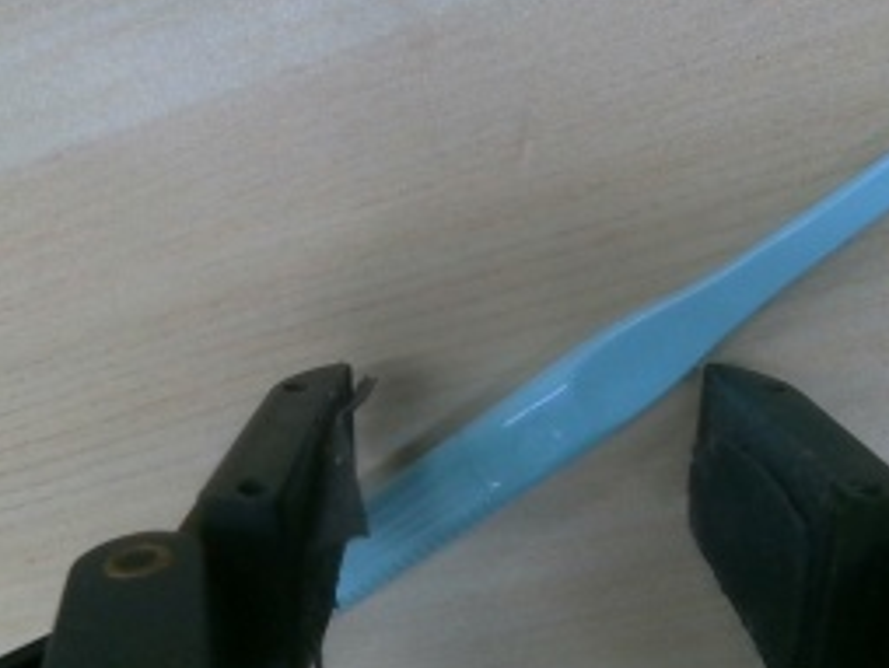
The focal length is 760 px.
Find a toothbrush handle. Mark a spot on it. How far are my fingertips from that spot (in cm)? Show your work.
Where the fingertips would meet: at (517, 415), depth ≈ 11.2 cm
Toothbrush handle: at (624, 365), depth ≈ 10.8 cm
Forward = object depth - fingertip depth = 10.8 - 11.2 = -0.4 cm
Right of the fingertips ≈ 1.5 cm
Down from the fingertips ≈ -0.7 cm
Total distance = sqrt(forward^2 + right^2 + down^2) = sqrt((-0.4)^2 + 1.5^2 + (-0.7)^2) = 1.7 cm
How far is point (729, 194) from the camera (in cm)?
10.2
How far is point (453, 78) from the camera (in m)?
0.102
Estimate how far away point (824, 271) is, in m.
0.103
